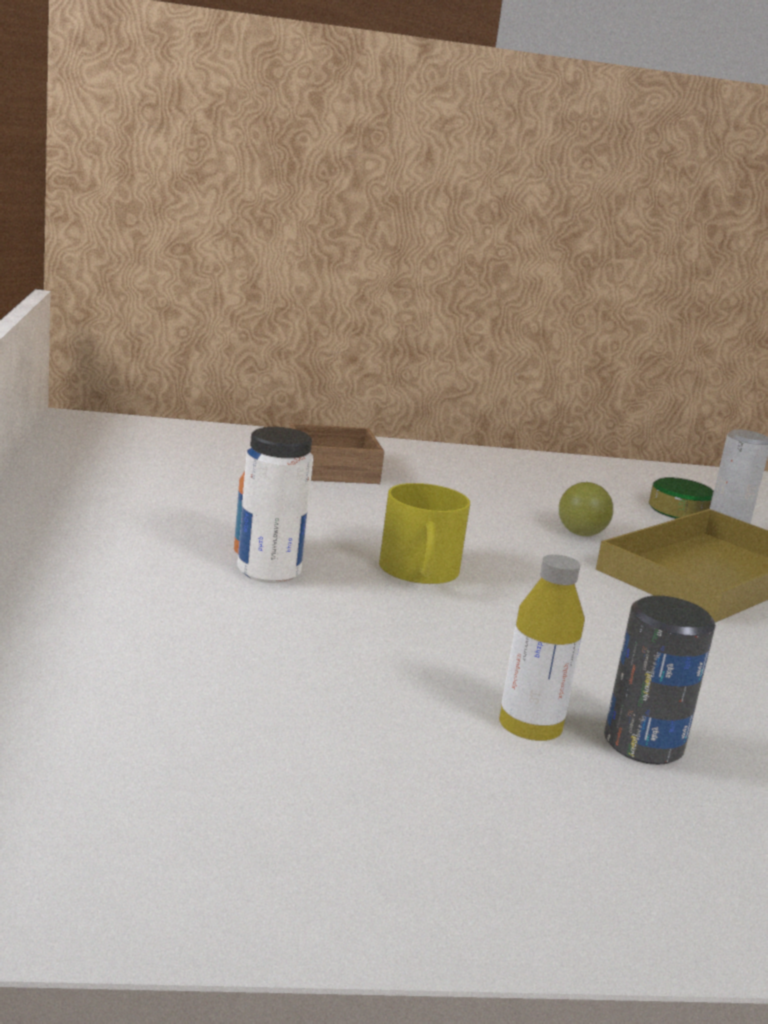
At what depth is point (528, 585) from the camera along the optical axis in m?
1.21

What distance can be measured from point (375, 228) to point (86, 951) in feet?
4.00

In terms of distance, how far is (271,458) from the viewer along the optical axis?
109.1 cm

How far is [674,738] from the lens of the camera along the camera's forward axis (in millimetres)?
889

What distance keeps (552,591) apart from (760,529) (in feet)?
1.97

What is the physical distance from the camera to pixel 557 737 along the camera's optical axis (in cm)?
92.0

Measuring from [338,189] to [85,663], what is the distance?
921 mm

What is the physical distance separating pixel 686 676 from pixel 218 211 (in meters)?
1.04

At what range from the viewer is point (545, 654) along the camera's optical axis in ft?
2.90

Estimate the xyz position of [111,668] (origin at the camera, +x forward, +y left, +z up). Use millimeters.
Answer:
(938, 227, -130)

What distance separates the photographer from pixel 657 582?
1.22 m

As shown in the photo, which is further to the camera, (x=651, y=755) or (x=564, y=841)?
(x=651, y=755)

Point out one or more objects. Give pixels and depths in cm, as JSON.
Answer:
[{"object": "jar", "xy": [275, 504], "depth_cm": 110.3}, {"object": "tray", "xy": [696, 555], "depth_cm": 135.6}]

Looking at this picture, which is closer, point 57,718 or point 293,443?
point 57,718

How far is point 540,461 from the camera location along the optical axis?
65.37 inches

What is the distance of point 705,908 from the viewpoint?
738 millimetres

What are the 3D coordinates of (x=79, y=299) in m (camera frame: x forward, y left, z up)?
(1.641, 0.444, 0.310)

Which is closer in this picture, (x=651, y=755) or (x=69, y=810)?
(x=69, y=810)
